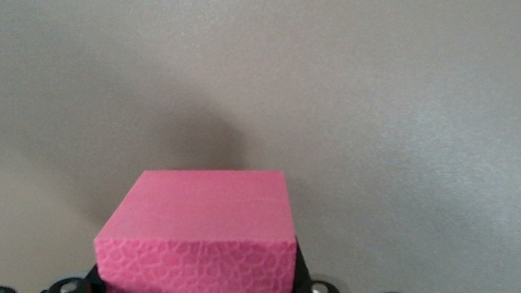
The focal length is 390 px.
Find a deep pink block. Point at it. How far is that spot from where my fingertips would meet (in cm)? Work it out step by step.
Where the fingertips would meet: pixel (207, 263), depth ≈ 16.4 cm
Deep pink block: pixel (195, 247), depth ≈ 11.4 cm
Ahead = object depth − fingertip depth = 11.4 − 16.4 = -5.0 cm
Right of the fingertips ≈ 0.0 cm
Down from the fingertips ≈ -2.4 cm
Total distance = √(ahead² + right² + down²) = √((-5.0)² + 0.0² + (-2.4)²) = 5.5 cm
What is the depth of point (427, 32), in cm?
18.2
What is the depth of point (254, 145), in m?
0.196
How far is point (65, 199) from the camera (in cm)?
20.7
